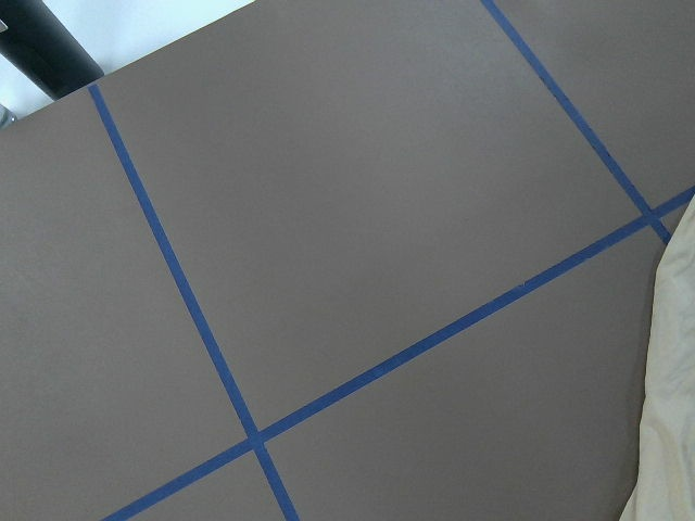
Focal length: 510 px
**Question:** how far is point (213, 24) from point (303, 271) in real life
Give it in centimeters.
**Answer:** 28.7 centimeters.

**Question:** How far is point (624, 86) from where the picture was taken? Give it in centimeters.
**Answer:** 48.6 centimeters.

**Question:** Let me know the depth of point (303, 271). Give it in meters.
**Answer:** 0.460 meters.

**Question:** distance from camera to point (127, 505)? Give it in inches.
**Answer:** 16.6 inches.

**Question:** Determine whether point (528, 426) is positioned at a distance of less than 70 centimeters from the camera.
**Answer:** Yes.

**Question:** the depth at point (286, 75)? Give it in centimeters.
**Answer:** 51.1 centimeters.

